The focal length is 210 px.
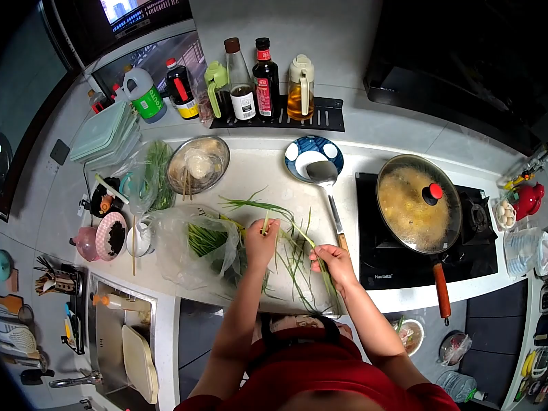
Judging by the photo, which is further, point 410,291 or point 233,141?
point 233,141

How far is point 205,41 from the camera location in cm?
40.0

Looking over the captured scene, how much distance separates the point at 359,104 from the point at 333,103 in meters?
0.09

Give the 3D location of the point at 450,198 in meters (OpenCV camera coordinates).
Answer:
(0.563, -0.025, 0.500)

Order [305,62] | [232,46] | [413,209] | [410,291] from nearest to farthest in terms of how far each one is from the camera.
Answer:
[232,46], [305,62], [413,209], [410,291]

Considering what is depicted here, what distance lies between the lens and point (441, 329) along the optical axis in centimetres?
116.0

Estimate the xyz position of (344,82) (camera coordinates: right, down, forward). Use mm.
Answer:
(196, -353, 504)

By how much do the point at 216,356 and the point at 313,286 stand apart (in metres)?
0.38

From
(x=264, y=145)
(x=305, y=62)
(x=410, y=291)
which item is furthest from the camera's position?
(x=264, y=145)

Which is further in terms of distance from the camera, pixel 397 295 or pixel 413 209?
pixel 397 295

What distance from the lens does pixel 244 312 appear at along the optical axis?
1.202ft

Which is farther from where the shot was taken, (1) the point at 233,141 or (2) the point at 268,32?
(1) the point at 233,141

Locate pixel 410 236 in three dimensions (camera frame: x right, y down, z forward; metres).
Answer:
(0.363, 0.082, 0.476)

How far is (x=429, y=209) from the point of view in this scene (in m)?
0.48

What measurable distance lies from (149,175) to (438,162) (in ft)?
4.02

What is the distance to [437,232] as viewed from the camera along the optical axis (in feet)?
1.52

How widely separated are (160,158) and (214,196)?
0.933ft

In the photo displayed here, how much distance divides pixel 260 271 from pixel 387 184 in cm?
47.7

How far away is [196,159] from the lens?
76.5 cm

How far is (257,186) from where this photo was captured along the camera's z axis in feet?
2.53

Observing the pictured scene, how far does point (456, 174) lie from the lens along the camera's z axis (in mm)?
726

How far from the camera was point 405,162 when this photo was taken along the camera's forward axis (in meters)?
0.56

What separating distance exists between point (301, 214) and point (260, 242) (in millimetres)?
307
